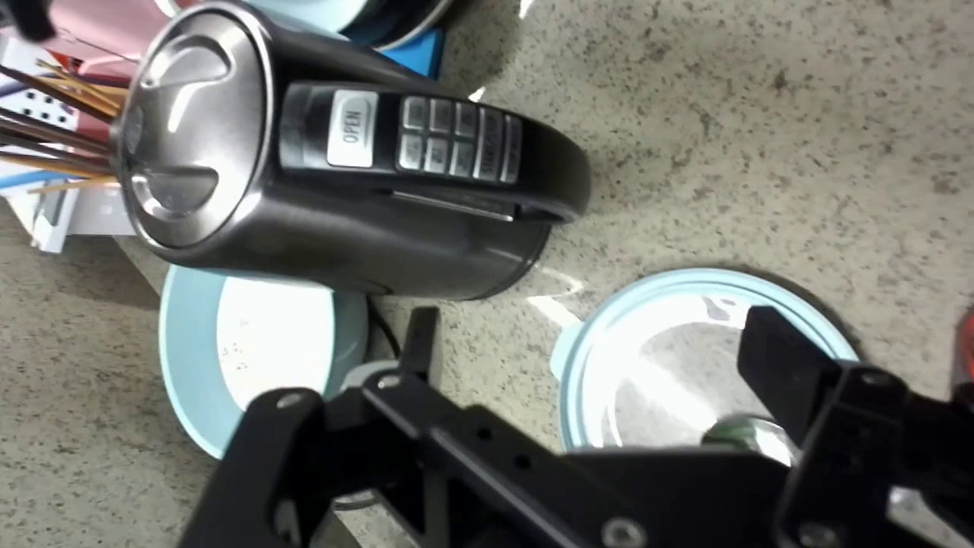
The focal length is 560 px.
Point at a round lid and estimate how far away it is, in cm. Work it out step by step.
Location: (644, 362)
Edge pixels: (660, 275), (718, 420)
Apparent size = √((718 - 660)² + (420 - 275)²) = 156 px
Physical size ≈ 10.0 cm
Depth = focal length × physical size / apparent size = 560 × 10.0 / 156 = 35.9 cm
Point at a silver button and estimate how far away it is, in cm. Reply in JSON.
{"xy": [411, 141], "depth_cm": 21.7}
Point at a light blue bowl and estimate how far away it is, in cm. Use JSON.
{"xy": [208, 412], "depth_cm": 49.2}
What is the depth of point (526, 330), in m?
0.43
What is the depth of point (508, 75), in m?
0.45
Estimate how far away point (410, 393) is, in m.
0.11
